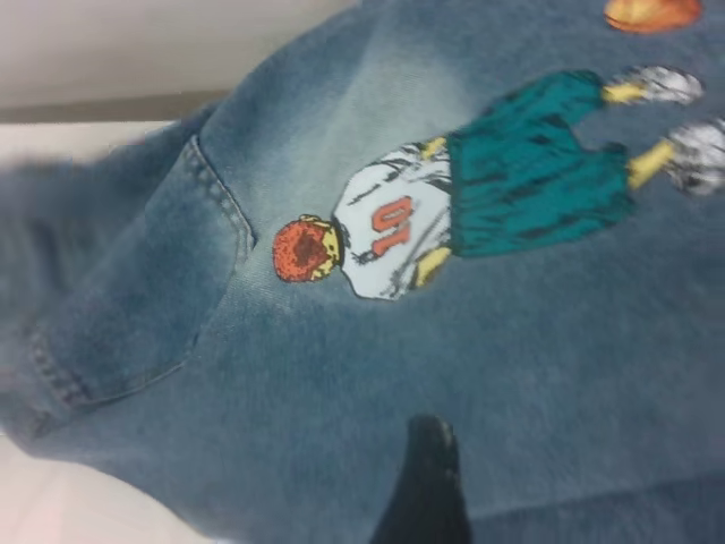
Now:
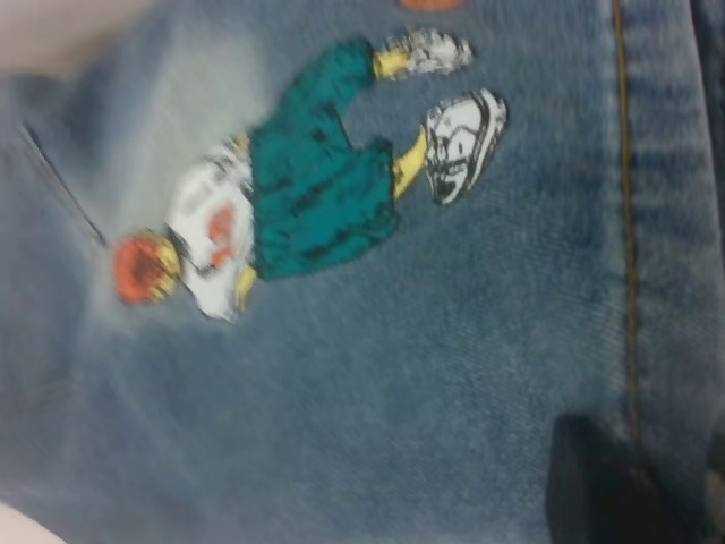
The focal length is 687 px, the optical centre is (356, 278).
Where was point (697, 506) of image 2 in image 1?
on the gripper
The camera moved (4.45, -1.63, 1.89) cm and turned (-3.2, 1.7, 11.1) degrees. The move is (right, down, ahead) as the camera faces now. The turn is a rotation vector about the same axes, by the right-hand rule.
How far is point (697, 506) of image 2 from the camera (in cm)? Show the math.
In image 1: it moves with the camera, so can't triangulate
Estimated depth ≈ 11.3 cm
